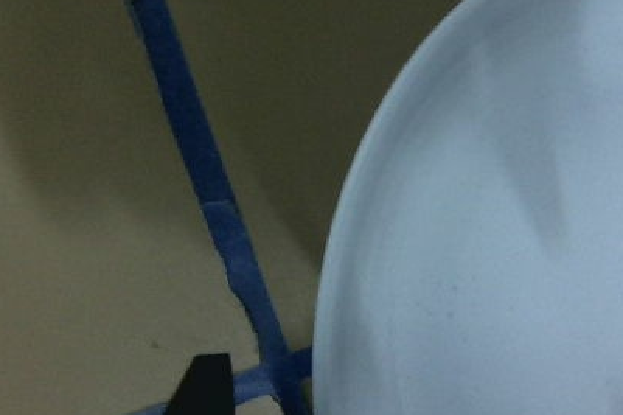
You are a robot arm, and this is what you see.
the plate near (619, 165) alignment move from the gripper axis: 5.5 centimeters to the right, 3.6 centimeters up.
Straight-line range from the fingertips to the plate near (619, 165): 8.6 centimeters.
